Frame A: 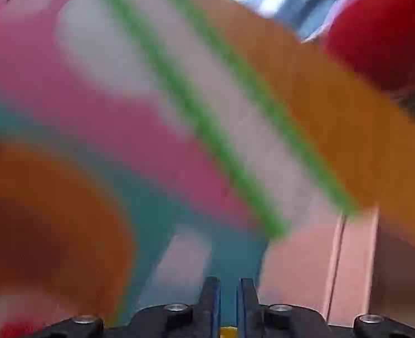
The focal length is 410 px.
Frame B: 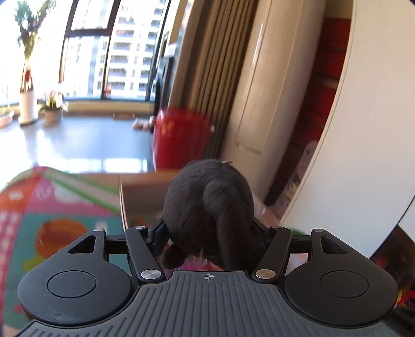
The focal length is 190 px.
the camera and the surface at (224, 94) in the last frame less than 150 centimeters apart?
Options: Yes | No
Yes
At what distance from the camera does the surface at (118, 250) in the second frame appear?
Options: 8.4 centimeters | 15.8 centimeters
8.4 centimeters
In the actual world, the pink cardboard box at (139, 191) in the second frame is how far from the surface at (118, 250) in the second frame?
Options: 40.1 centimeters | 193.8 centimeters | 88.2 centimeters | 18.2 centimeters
18.2 centimeters
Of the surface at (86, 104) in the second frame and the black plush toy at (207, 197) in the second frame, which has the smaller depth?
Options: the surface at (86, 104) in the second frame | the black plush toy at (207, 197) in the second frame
the black plush toy at (207, 197) in the second frame
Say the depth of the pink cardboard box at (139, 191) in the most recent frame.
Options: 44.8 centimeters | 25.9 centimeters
25.9 centimeters
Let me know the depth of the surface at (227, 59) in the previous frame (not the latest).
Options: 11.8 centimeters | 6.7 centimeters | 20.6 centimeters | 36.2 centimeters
20.6 centimeters
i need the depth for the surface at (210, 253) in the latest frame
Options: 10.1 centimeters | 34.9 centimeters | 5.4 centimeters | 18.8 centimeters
10.1 centimeters
